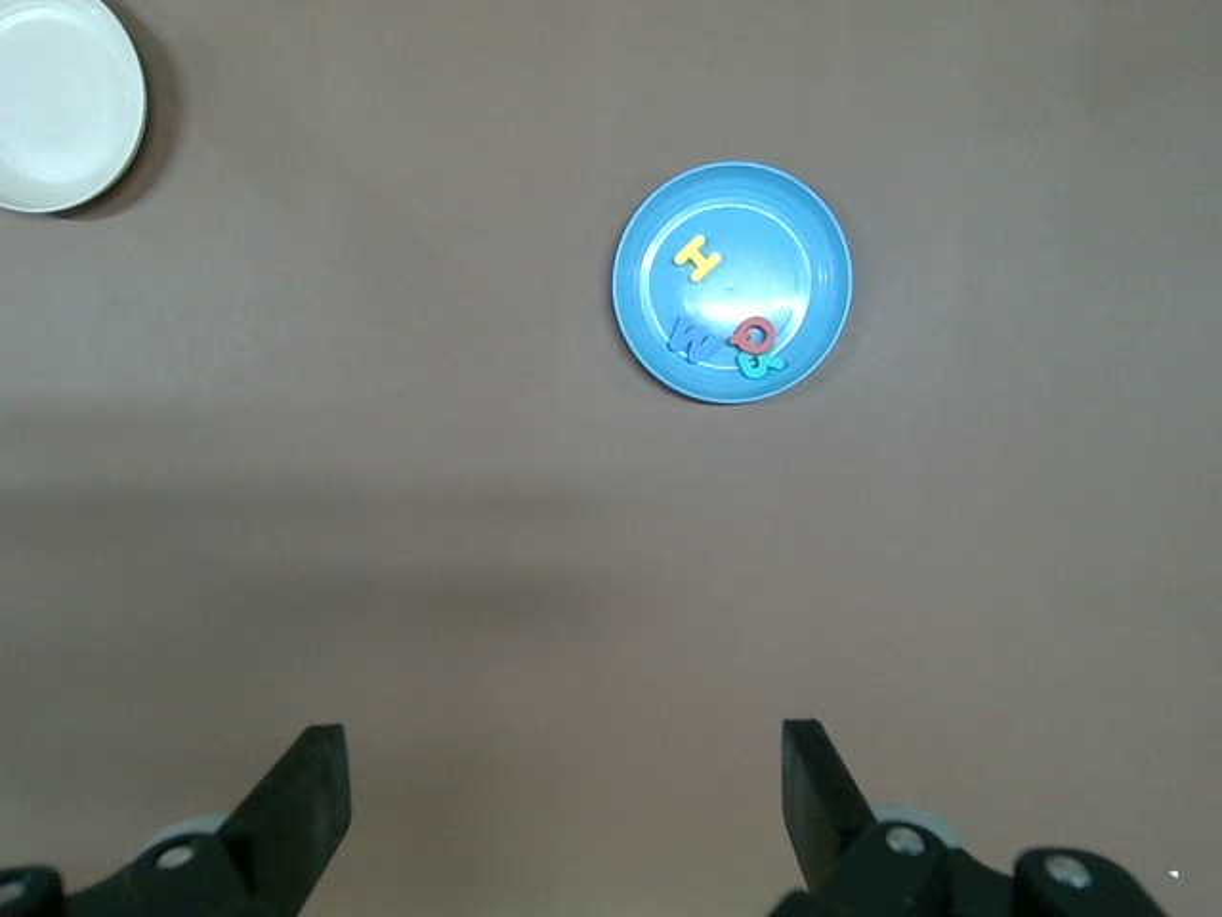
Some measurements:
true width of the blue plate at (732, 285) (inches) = 7.7
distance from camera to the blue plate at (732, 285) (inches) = 24.8
